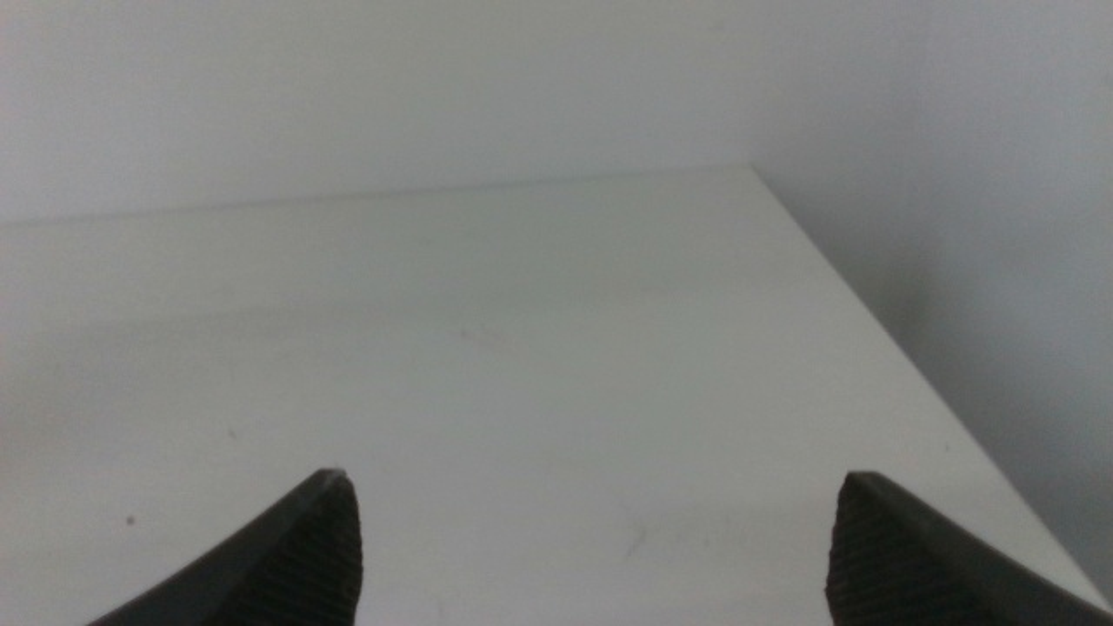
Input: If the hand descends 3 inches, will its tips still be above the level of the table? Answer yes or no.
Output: Yes
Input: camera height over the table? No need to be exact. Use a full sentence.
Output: The camera is 10 inches above the table.
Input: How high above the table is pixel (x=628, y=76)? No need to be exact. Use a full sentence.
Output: Relative to the table, the height of pixel (x=628, y=76) is 3 inches.
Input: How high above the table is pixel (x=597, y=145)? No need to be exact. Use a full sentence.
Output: Relative to the table, the height of pixel (x=597, y=145) is 1 inch.
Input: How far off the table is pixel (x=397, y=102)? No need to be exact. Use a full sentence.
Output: Pixel (x=397, y=102) is 3 inches above the table.
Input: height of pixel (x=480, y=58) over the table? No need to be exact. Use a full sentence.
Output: Pixel (x=480, y=58) is 4 inches above the table.
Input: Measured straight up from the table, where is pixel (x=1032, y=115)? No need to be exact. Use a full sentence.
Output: Pixel (x=1032, y=115) is 3 inches above the table.
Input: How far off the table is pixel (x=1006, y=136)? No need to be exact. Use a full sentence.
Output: Measured up from the table, pixel (x=1006, y=136) is at 2 inches.
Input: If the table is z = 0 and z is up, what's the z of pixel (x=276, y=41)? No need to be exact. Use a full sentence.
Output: Pixel (x=276, y=41) is 5 inches above the table.
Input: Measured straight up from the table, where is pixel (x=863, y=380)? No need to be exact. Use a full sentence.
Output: Measured up from the table, pixel (x=863, y=380) is at 0 inches.
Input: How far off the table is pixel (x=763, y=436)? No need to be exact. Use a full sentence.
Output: Measured up from the table, pixel (x=763, y=436) is at 0 inches.
